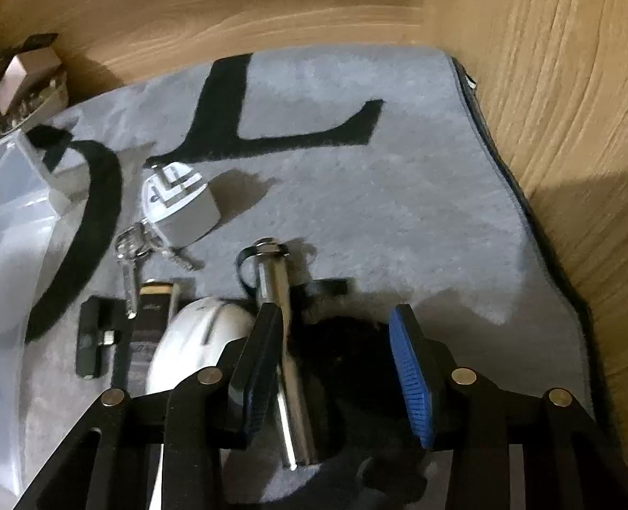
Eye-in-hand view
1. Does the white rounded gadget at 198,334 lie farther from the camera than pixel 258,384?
yep
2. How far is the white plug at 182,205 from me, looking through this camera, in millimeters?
About 152 millimeters from the camera.
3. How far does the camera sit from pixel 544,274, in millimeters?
Looks like 129 millimeters.
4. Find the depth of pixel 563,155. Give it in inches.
Maybe 4.5 inches.
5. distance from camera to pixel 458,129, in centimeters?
Estimated at 18.5 centimeters.
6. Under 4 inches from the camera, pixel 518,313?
nope
